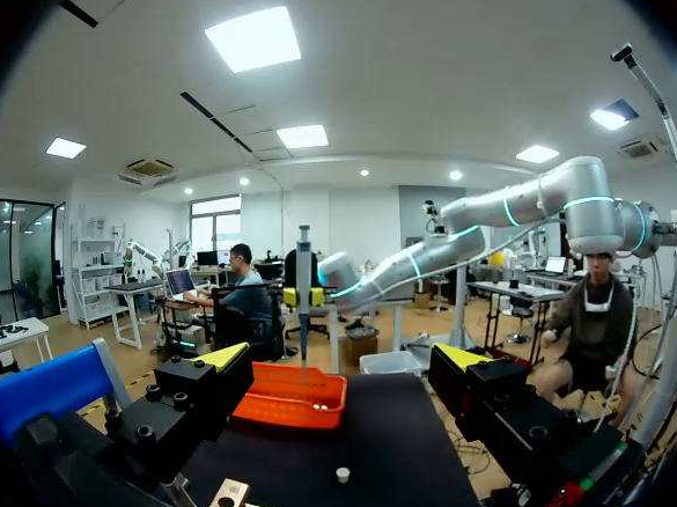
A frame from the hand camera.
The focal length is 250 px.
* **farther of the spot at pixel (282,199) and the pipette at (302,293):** The spot at pixel (282,199).
